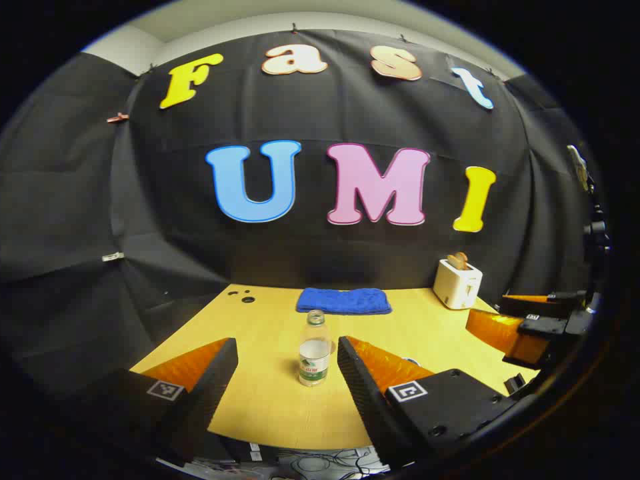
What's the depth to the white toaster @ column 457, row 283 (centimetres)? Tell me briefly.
It's roughly 65.4 centimeters from the lens.
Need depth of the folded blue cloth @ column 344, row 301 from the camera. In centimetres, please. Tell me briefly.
About 73.8 centimeters from the camera.
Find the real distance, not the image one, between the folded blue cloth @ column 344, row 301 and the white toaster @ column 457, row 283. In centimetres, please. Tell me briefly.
I'd say 43.7 centimeters.
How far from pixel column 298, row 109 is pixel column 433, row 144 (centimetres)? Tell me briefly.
Roughly 49.0 centimeters.
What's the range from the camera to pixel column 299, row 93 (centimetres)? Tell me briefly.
That's 56.3 centimeters.
